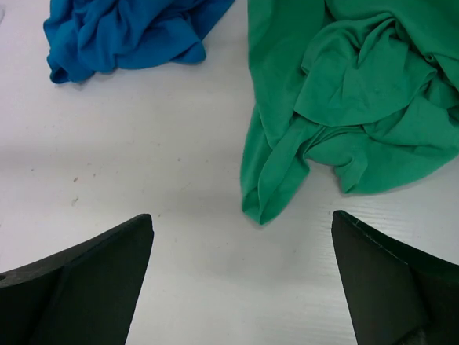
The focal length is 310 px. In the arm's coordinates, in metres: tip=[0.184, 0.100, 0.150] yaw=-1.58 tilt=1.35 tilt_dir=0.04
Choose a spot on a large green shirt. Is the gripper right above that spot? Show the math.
Large green shirt: at (369, 90)
Spot straight below the gripper: (282, 270)
Gap right in the image: about 0.090 m
Gap up in the image: about 0.136 m
Image right, in the arm's axes = (cos(yaw), sin(yaw)) = (cos(-1.58), sin(-1.58)) = (-0.009, -1.000)
Image up, in the arm's axes = (-sin(yaw), cos(yaw)) = (1.000, -0.009)
Move = gap right * image right + gap up * image up = 0.090 * (-0.009, -1.000) + 0.136 * (1.000, -0.009) = (0.135, -0.091) m
New position = tip + move = (0.184, 0.100) + (0.135, -0.091) = (0.319, 0.009) m
Length of the move = sqrt(0.135^2 + (-0.091)^2) = 0.163 m
Lined up (within 0.02 m)? 0.163 >= 0.02, so no
